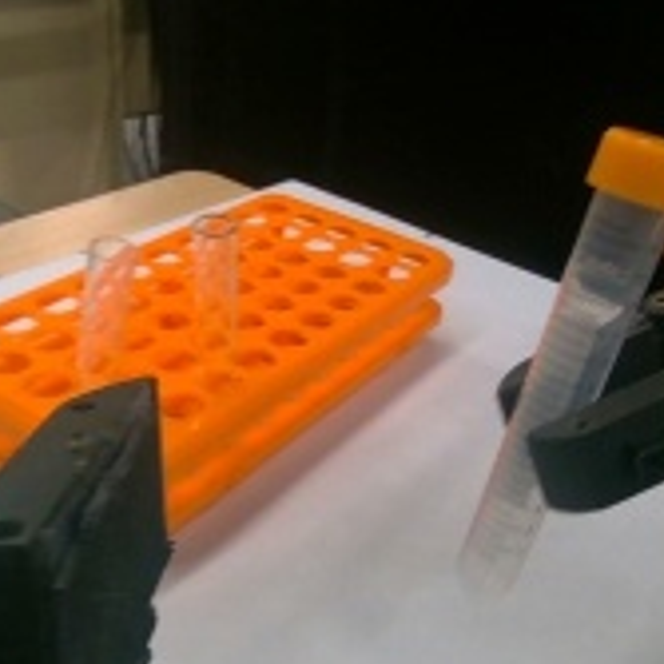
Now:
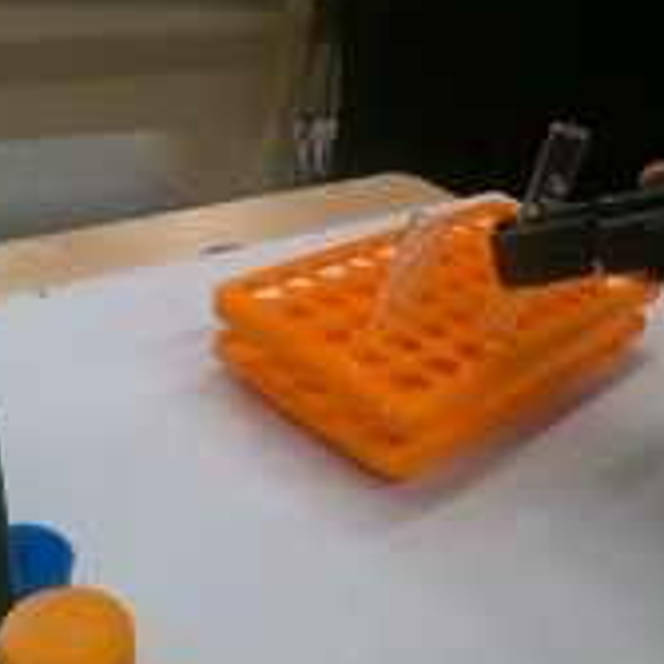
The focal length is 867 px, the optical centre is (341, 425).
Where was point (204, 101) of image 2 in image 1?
[19, 108]
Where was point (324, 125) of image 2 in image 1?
[153, 121]
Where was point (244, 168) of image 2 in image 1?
[76, 175]
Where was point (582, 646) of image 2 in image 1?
out of view
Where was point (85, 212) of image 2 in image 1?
out of view
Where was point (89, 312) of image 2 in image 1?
out of view
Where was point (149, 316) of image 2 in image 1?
out of view
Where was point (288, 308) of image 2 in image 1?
out of view
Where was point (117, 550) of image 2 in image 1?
out of view
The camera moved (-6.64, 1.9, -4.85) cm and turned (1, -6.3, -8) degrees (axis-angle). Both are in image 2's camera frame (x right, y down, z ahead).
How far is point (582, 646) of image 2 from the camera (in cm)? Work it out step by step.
Match in image 1: out of view, so can't triangulate
Estimated depth: about 31.9 cm
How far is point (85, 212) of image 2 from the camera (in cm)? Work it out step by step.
Match in image 1: out of view, so can't triangulate
Estimated depth: about 207.8 cm
